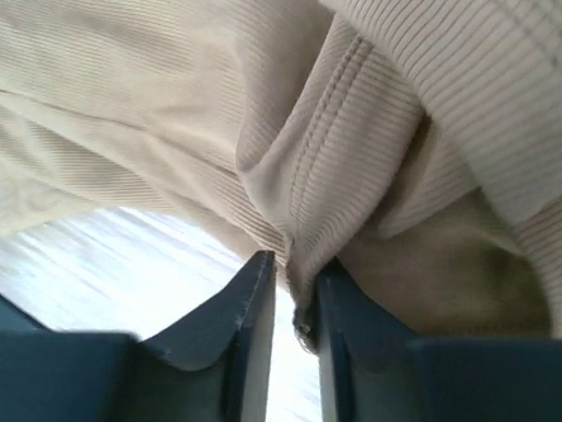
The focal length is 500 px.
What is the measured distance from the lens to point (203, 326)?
0.283 ft

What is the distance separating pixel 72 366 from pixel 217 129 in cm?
14.6

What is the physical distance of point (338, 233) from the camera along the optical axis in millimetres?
121

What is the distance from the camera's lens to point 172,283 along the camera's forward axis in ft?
0.85

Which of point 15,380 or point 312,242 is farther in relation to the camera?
point 312,242

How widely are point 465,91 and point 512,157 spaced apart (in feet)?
0.05

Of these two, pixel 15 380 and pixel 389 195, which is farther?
pixel 389 195

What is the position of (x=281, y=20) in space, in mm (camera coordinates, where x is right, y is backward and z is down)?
(0, -144, -56)

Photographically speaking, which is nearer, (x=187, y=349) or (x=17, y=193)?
(x=187, y=349)

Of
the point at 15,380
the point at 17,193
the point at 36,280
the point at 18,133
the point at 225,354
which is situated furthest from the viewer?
the point at 36,280

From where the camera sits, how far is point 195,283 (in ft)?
0.82

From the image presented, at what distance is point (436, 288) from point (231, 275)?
0.378 feet

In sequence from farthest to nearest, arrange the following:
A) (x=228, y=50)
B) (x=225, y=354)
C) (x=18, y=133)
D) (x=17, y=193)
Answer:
(x=17, y=193), (x=18, y=133), (x=228, y=50), (x=225, y=354)

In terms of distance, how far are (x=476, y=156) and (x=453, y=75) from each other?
15 millimetres

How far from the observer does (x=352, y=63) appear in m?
0.11

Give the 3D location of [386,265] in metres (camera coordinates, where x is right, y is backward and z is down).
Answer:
(0.030, -0.138, 0.015)

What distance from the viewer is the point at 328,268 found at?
0.12 metres

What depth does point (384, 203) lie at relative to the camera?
124 mm

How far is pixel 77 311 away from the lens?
12.79 inches

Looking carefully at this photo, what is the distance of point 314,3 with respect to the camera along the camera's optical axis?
0.471 feet

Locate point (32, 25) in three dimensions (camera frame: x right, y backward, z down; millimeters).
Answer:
(-107, -215, -80)

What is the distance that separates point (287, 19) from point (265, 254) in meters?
0.07

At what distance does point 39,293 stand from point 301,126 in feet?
0.96
